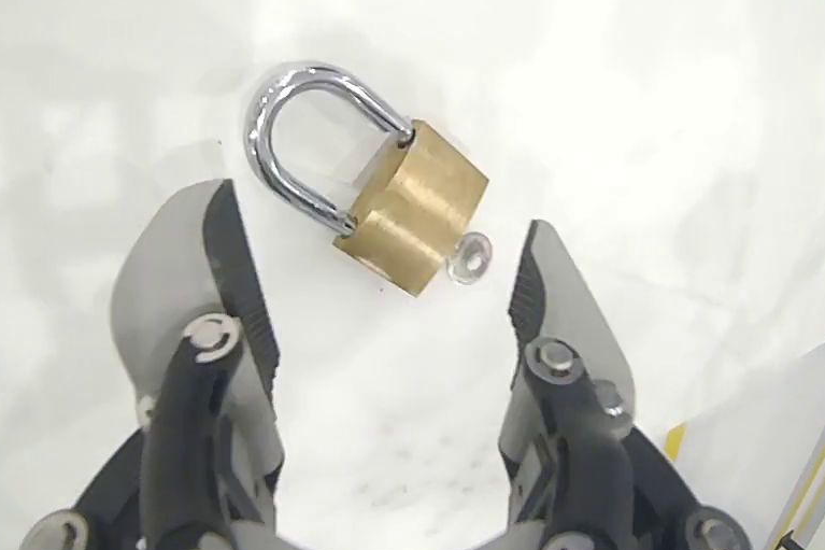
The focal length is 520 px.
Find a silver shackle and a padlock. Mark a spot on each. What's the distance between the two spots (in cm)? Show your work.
Silver shackle: pixel (297, 78), depth ≈ 13.4 cm
Padlock: pixel (416, 203), depth ≈ 14.9 cm
Offset across the image ≈ 4.5 cm
Depth offset = 14.9 - 13.4 = 1.5 cm
Total distance = √(offset across the image² + depth offset²) = √(4.5² + 1.5²) = 4.7 cm
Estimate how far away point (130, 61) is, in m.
0.119
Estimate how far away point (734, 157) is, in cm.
24.4
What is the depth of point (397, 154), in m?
0.150
